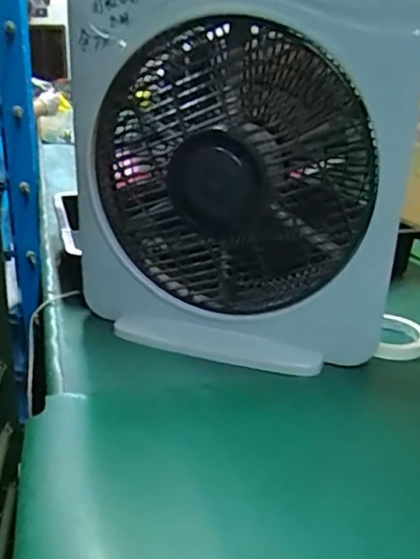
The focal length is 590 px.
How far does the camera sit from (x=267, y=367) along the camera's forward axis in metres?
0.678

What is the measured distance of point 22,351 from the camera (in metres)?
1.045

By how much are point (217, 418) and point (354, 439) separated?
0.135 meters

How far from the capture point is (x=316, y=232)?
64.2cm

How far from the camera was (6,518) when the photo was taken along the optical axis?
3.154 ft

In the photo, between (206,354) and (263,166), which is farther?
(206,354)

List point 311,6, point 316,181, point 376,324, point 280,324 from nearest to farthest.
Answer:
1. point 311,6
2. point 316,181
3. point 280,324
4. point 376,324

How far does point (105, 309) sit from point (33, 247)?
28.6cm

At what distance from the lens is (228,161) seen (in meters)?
0.619

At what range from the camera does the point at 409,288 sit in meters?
0.972

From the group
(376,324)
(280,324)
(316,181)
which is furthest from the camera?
(376,324)

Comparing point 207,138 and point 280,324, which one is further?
point 280,324

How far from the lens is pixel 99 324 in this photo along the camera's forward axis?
753 millimetres

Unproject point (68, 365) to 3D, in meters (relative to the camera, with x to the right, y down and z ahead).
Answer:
(-0.164, 0.099, 0.668)

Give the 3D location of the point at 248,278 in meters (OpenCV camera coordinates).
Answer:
(0.044, -0.001, 0.680)

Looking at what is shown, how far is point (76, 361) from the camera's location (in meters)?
0.674

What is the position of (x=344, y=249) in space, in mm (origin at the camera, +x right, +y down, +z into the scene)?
(142, -31, 639)

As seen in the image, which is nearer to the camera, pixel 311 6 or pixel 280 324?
pixel 311 6

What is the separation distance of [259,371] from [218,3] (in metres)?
0.392

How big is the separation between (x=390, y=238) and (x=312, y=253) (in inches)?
5.34

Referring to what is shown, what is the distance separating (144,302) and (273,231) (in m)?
0.194

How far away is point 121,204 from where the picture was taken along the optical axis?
706 millimetres

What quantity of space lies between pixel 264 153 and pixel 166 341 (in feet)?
0.820
